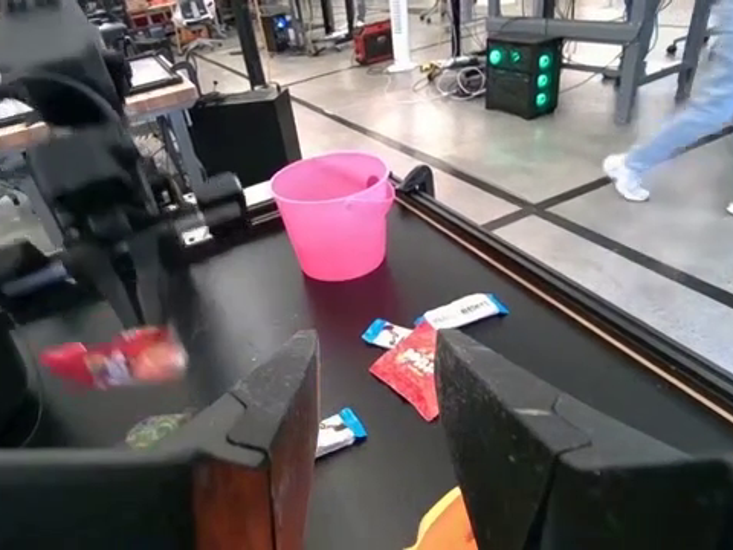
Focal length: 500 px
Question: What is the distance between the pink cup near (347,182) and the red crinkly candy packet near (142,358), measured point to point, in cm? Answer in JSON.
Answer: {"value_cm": 43.8}

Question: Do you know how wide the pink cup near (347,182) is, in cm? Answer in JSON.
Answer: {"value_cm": 13.3}

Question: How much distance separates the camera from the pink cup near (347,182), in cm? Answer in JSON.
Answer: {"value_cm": 66.5}

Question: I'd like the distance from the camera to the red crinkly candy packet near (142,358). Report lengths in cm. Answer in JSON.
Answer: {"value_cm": 28.2}

